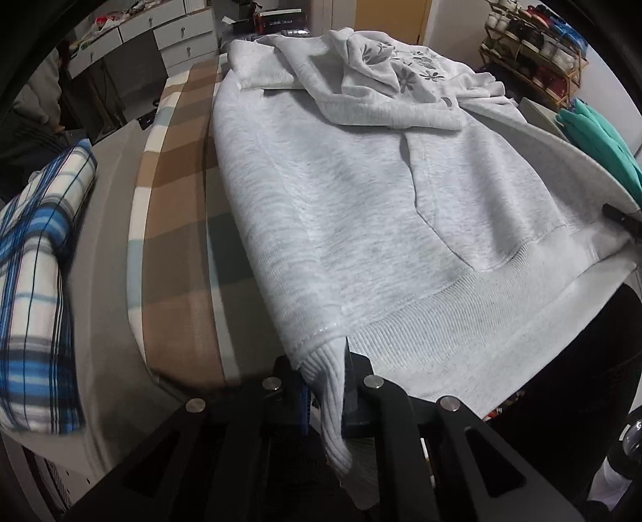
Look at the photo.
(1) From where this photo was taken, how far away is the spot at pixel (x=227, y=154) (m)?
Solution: 0.121 meters
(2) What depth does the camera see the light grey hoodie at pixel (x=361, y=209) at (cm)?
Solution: 13.5 centimeters
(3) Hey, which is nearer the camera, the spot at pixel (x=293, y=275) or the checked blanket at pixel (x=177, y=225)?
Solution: the spot at pixel (x=293, y=275)
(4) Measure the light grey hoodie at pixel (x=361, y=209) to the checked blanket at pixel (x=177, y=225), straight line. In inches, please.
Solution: 4.7 inches
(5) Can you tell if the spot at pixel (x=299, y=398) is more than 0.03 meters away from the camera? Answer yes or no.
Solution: yes
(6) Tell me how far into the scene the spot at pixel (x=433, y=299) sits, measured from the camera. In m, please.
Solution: 0.117 meters
